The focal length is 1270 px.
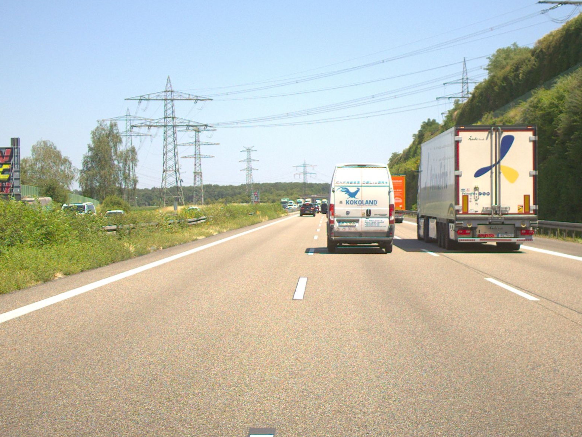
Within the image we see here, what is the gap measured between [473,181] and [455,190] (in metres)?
4.88

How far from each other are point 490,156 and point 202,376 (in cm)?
2875

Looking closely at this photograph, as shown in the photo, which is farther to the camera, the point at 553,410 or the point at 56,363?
the point at 56,363

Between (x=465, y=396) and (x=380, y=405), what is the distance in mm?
819

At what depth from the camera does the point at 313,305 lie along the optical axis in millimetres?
18809

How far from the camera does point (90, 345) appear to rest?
44.6ft

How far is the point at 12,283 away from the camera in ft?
72.1

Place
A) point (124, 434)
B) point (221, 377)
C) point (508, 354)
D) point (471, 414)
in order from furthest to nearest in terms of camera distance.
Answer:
point (508, 354), point (221, 377), point (471, 414), point (124, 434)

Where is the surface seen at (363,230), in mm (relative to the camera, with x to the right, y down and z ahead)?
(2139, 357, 37496)

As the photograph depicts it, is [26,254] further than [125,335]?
Yes

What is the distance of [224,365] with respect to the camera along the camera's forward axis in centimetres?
1190

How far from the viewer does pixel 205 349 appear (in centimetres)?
1312

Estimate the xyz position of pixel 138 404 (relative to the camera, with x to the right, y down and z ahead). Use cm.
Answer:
(-115, 139, 960)

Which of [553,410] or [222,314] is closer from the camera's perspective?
[553,410]

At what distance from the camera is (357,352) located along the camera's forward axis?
12.9 meters

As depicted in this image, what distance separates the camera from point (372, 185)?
37.5 metres

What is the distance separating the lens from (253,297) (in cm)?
2032

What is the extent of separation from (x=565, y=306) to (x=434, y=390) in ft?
29.5

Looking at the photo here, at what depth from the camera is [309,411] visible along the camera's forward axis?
9.35 metres

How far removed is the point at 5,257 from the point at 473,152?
679 inches

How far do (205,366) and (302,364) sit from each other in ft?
2.96

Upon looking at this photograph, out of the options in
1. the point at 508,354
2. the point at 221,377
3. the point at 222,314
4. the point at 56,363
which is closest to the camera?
the point at 221,377

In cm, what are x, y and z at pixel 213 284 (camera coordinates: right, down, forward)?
(-143, 120, 2354)
